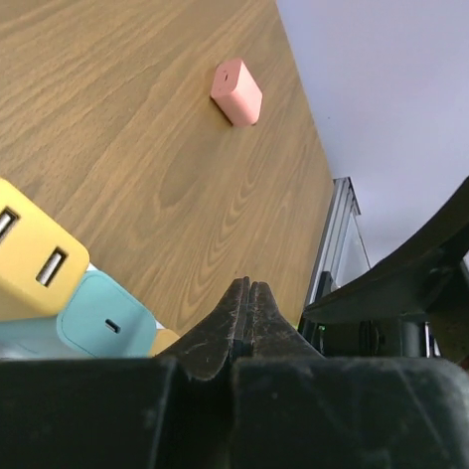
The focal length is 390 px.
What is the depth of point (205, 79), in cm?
33.4
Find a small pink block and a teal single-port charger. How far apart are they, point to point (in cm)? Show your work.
Small pink block: at (235, 91), depth ≈ 33.1 cm
Teal single-port charger: at (102, 322), depth ≈ 13.4 cm
Difference across the image ≈ 16.0 cm
Depth difference = 33.1 − 13.4 = 19.7 cm
Total distance = √(difference across the image² + depth difference²) = √(16.0² + 19.7²) = 25.4 cm
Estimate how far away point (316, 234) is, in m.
0.567
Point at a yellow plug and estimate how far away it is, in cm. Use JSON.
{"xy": [15, 265], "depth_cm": 10.5}
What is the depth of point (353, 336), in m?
0.481
